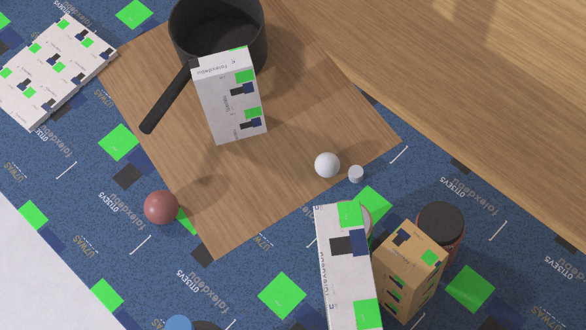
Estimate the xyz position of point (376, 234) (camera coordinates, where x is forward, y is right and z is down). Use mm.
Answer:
(1087, 134, 111)

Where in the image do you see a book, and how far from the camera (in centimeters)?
(51,71), 126.7 centimeters

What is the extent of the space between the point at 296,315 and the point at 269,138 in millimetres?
315

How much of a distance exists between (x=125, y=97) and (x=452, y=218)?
639mm

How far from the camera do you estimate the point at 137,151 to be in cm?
118.9

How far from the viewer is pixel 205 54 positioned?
1270 mm

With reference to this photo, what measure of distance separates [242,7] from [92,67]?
30.1 centimetres

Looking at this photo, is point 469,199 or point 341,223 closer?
point 341,223

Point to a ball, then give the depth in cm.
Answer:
(327, 164), 110.4 cm

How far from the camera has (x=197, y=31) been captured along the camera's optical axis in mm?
1296

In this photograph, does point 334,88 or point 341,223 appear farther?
point 334,88

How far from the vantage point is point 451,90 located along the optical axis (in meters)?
1.617

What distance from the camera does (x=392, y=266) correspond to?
2.864ft

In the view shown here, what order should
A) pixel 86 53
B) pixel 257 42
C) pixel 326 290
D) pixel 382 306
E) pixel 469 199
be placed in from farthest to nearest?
pixel 86 53 > pixel 257 42 > pixel 469 199 > pixel 382 306 > pixel 326 290

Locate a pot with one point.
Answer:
(208, 37)

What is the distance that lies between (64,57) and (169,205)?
15.96 inches

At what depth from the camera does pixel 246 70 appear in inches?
40.05

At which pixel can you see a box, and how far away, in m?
(407, 270), 0.869 m

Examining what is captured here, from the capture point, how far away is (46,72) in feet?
4.155

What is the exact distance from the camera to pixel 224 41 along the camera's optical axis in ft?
4.201

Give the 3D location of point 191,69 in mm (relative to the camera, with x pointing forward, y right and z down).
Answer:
(1015, -151, -143)
